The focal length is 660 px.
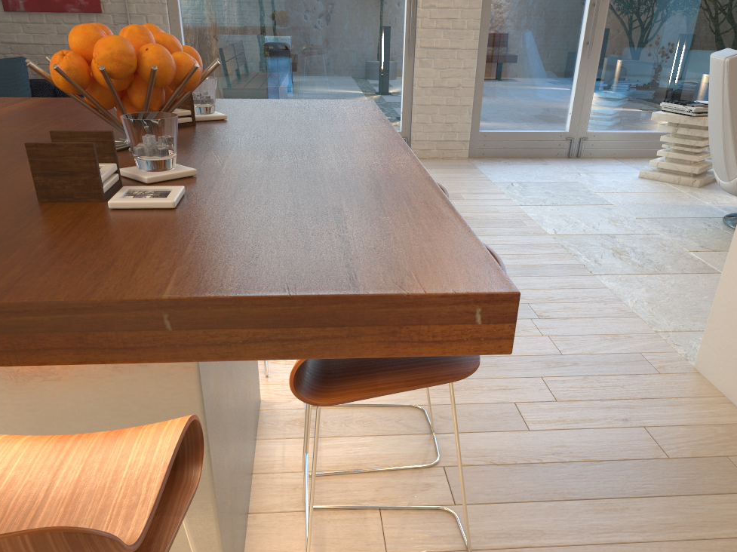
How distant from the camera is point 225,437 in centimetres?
131

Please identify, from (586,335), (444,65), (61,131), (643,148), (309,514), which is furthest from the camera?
(643,148)

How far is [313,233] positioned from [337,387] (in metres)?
0.39

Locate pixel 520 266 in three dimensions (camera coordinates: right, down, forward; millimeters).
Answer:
(808, -44, 3580)

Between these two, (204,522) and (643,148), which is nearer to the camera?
(204,522)

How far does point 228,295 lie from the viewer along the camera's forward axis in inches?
26.4

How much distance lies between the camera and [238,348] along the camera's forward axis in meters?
0.69

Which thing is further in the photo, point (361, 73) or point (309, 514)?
point (361, 73)

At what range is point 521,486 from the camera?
180 cm

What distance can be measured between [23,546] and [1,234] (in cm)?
44

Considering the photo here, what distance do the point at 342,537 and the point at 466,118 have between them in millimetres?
5148

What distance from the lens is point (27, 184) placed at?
110 cm

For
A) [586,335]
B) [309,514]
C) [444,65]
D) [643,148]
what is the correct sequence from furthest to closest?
[643,148] → [444,65] → [586,335] → [309,514]

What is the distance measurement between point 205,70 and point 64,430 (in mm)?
784

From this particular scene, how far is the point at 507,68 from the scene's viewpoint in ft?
20.4

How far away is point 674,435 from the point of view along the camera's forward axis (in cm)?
207

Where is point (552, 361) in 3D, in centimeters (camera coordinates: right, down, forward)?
(72, 33, 254)

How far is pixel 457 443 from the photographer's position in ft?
4.65

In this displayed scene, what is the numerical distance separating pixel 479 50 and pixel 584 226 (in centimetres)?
241

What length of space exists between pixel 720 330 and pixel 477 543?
135 cm

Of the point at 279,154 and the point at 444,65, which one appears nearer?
the point at 279,154

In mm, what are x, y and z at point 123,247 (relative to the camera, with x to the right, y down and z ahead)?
(-294, -32, 807)

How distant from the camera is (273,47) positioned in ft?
19.7
